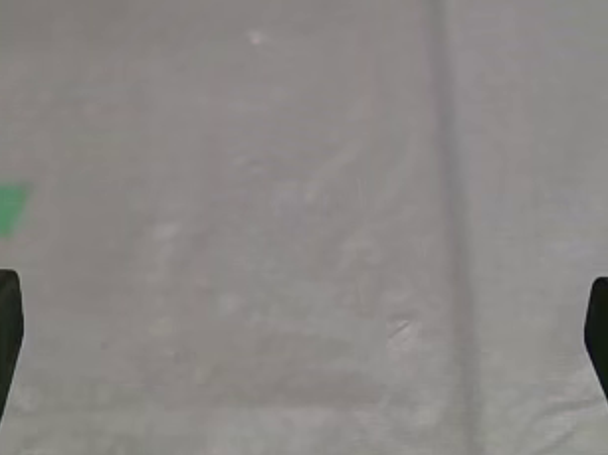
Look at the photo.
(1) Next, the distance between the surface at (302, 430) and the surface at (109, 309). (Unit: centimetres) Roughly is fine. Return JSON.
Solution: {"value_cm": 8}
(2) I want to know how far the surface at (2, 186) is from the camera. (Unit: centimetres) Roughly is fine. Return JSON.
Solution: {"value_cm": 28}
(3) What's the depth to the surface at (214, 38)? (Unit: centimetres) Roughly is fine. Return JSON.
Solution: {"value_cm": 29}
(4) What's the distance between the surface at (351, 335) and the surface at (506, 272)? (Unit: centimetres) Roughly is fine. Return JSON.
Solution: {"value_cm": 6}
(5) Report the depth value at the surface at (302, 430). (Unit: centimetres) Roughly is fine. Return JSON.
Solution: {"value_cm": 29}
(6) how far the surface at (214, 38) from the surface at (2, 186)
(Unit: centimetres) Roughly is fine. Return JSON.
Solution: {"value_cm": 10}
